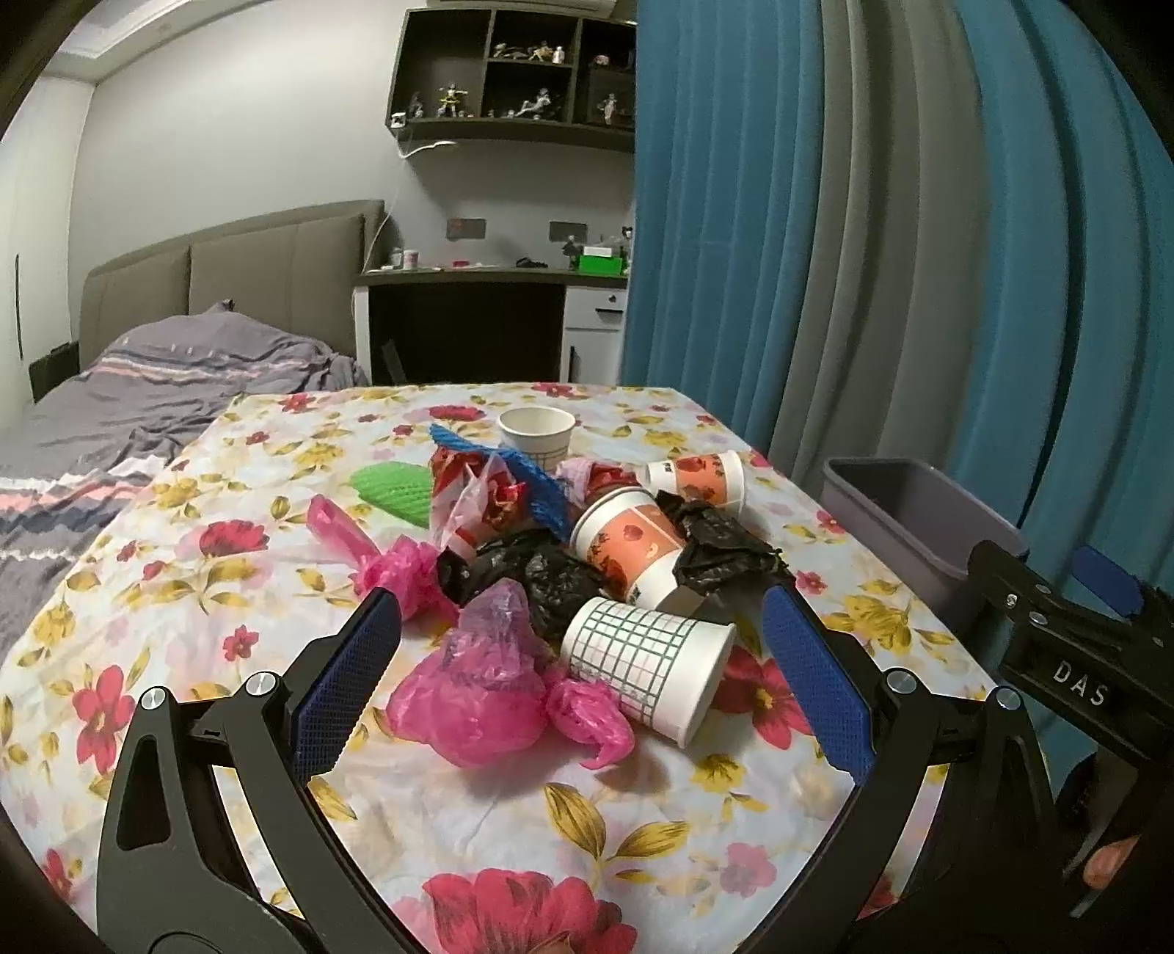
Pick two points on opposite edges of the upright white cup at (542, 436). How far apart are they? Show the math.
True span ~ 6.1 cm
Edges: (499, 429), (570, 442)
Apparent span = sqrt((570 - 499)**2 + (442 - 429)**2) = 72 px
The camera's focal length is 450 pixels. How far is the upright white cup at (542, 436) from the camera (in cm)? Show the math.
Depth = focal length * true span / apparent span = 450 * 6.1 / 72 = 38.1 cm
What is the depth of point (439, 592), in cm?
25.5
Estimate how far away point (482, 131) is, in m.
1.429
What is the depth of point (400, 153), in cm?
147.4
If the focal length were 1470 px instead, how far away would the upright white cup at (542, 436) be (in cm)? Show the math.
Depth = focal length * true span / apparent span = 1470 * 6.1 / 72 = 124.5 cm
